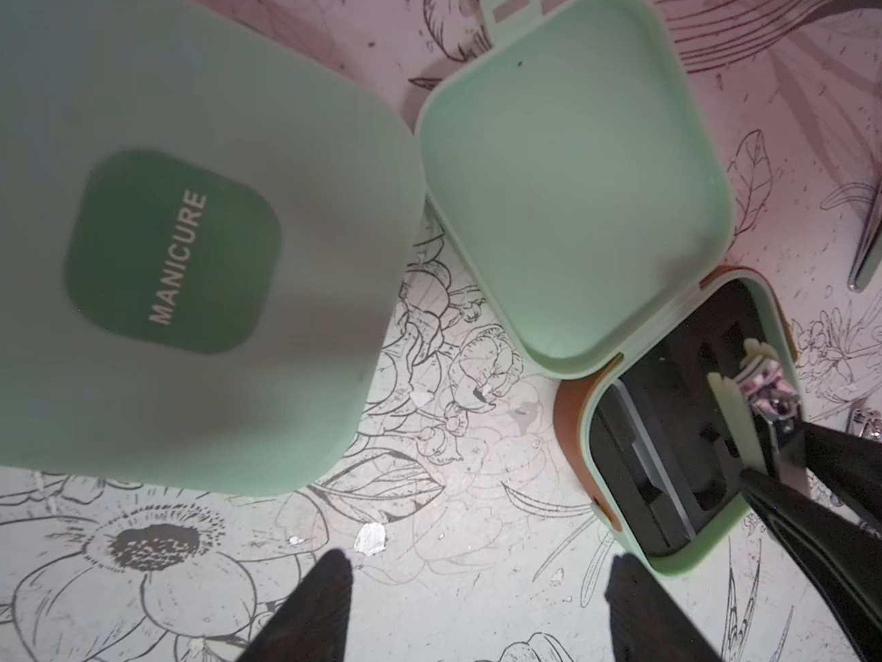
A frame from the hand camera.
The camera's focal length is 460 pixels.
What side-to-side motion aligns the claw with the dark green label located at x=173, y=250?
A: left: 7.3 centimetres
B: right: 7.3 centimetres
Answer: A
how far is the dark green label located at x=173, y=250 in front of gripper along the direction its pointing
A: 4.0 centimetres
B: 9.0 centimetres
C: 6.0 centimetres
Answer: A
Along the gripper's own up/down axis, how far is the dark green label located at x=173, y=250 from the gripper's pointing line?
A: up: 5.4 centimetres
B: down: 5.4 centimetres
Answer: A
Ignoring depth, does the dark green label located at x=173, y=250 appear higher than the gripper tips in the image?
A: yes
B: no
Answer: A
